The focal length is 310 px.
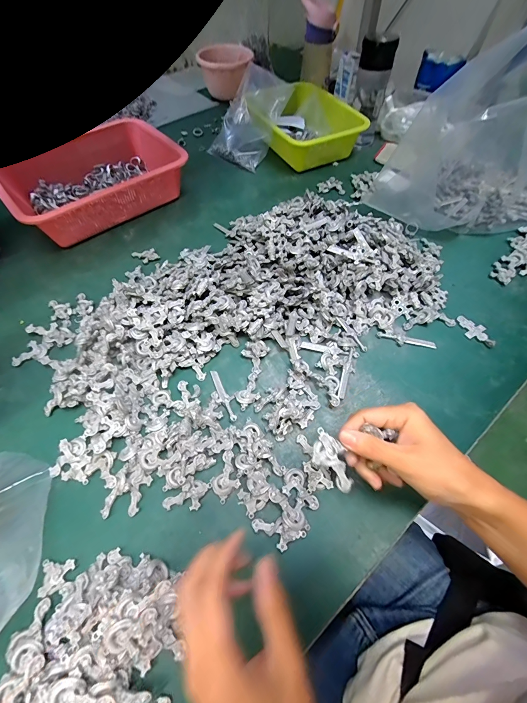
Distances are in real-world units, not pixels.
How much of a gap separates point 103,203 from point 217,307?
0.37 m

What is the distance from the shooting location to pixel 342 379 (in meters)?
0.39

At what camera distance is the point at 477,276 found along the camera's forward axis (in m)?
0.49

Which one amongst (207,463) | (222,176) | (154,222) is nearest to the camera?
(207,463)

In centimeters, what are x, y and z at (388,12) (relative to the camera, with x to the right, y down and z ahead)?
(70.0, -190.3, 173.7)

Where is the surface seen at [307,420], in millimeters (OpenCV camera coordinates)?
(52, 82, 367)

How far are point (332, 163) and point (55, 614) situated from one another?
860mm

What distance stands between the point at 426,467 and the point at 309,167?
66.6 centimetres

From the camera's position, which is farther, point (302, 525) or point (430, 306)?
point (430, 306)

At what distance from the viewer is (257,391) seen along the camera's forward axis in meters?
0.39

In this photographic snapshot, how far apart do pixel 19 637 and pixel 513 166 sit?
91.6 centimetres

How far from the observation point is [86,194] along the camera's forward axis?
23.89 inches

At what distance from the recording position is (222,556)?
0.20 m

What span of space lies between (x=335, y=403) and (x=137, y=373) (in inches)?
9.92

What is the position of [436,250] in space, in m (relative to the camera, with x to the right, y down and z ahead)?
(0.295, -0.172, 0.527)

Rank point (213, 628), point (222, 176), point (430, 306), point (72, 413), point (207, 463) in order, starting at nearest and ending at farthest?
1. point (213, 628)
2. point (207, 463)
3. point (72, 413)
4. point (430, 306)
5. point (222, 176)

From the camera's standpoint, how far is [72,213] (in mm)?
569

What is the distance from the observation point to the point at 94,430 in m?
0.35

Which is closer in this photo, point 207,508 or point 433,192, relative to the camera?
point 207,508

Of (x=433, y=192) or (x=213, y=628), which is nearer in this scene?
(x=213, y=628)

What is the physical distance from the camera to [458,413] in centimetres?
37.3

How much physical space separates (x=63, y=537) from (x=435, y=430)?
14.43 inches

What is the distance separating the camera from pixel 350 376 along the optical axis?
0.40 m
